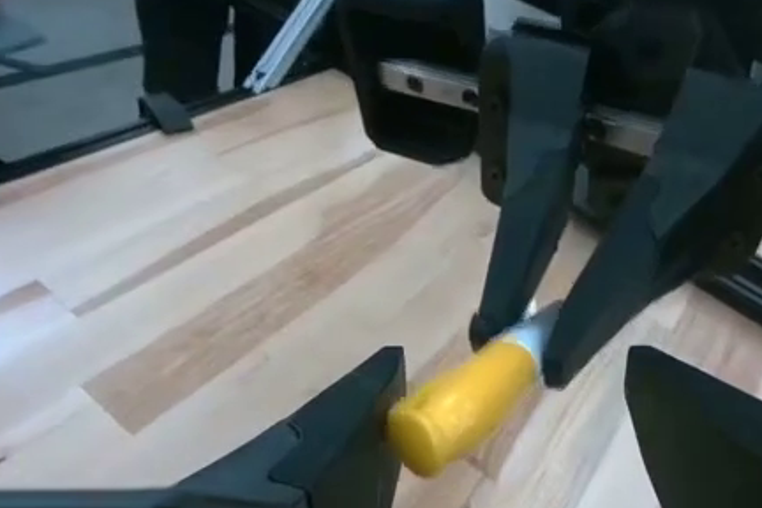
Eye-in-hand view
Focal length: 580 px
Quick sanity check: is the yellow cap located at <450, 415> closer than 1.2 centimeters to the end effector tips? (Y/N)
N.

